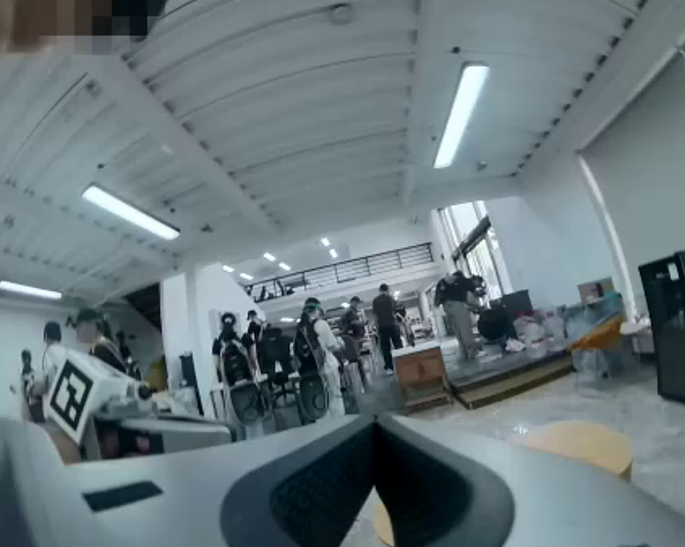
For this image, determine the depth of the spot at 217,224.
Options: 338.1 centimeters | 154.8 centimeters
338.1 centimeters
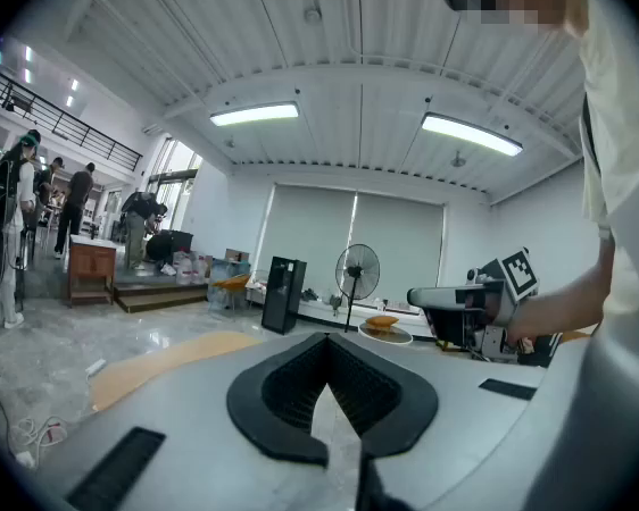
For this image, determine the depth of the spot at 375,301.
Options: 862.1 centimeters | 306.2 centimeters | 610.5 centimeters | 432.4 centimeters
306.2 centimeters
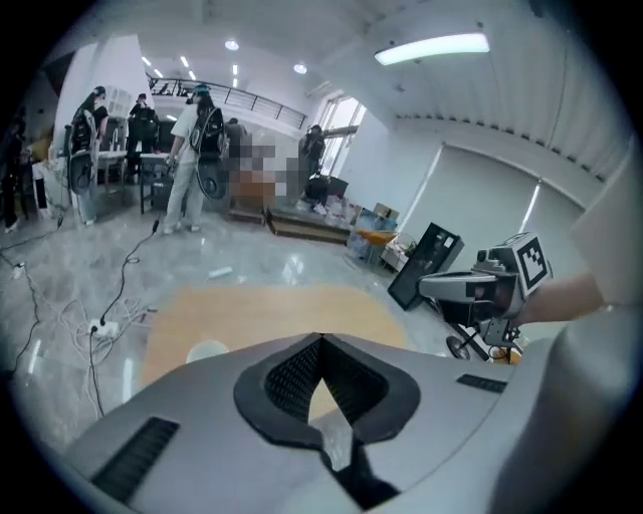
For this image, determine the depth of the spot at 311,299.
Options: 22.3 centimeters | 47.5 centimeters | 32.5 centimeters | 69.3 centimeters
69.3 centimeters
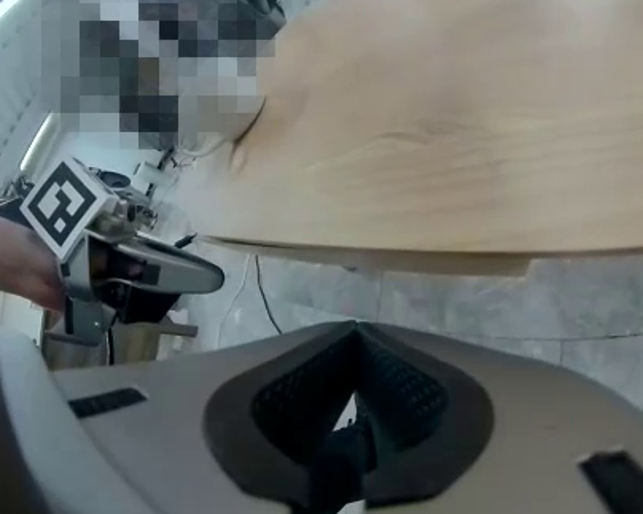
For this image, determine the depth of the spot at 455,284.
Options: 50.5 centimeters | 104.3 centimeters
50.5 centimeters
